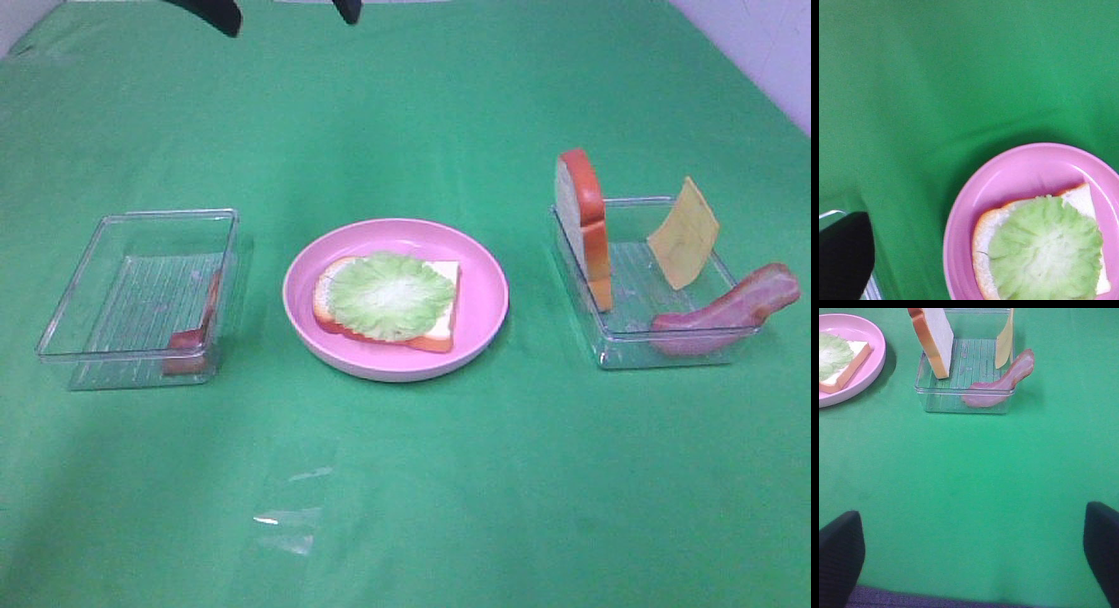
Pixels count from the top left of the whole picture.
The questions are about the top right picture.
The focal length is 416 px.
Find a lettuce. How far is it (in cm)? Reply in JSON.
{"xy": [1045, 259], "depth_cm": 37.6}
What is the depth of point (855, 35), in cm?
40.0
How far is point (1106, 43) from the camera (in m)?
0.460
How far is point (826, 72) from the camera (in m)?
0.390
